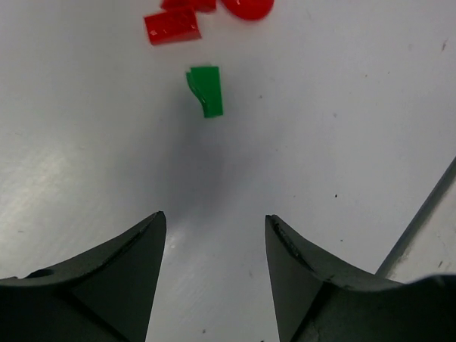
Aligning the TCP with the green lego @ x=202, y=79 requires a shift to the left.
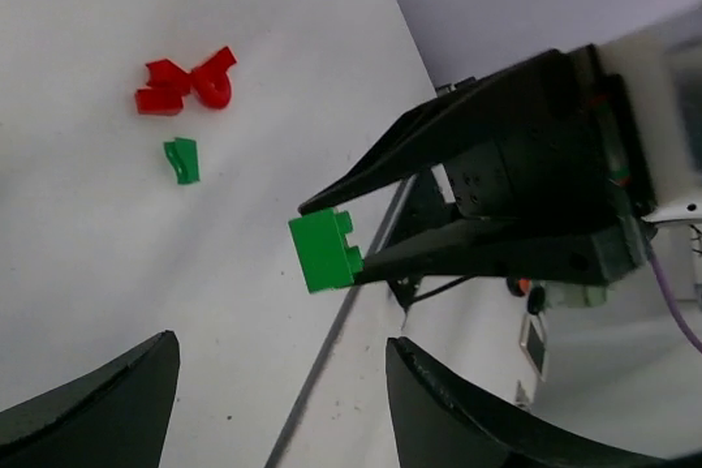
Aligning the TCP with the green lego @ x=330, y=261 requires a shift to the right.
